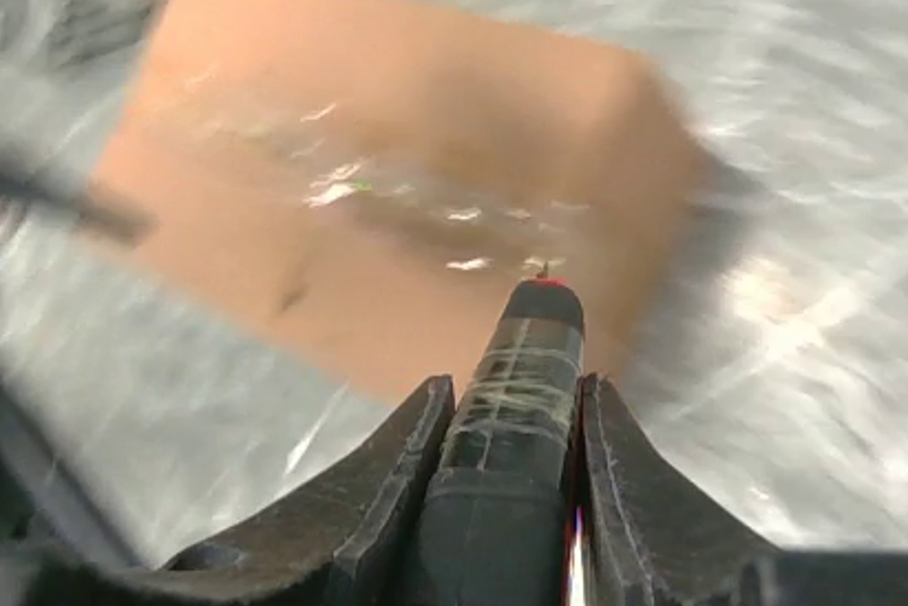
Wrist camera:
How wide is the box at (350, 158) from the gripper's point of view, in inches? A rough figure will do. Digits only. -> 6
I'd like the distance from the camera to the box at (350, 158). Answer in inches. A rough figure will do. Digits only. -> 15
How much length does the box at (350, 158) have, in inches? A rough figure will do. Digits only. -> 11
